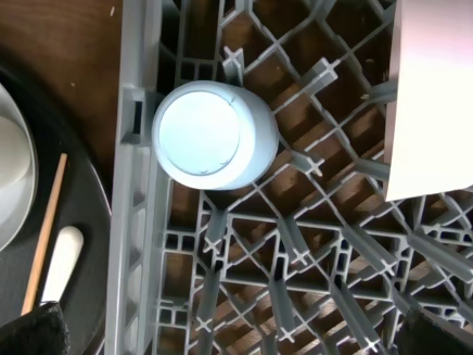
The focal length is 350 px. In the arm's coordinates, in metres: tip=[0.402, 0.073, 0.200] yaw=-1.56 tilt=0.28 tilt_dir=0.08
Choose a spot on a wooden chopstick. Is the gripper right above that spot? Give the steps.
Wooden chopstick: at (43, 240)
Where the gripper would land: (238, 204)
Error right in the picture ≈ -0.167 m
Error up in the picture ≈ -0.036 m
Picture right, in the arm's axes = (cos(yaw), sin(yaw)) = (cos(-1.56), sin(-1.56)) = (0.011, -1.000)
Picture up, in the arm's axes = (-sin(yaw), cos(yaw)) = (1.000, 0.011)
Move = error right × picture right + error up × picture up = -0.167 × (0.011, -1.000) + (-0.036) × (1.000, 0.011) = (-0.038, 0.167) m
Target = tip + move = (0.402, 0.073) + (-0.038, 0.167) = (0.364, 0.240) m
Length of the move = √((-0.038)² + 0.167²) = 0.171 m
Lined up (within 0.02 m)? 0.171 ≥ 0.02, so no
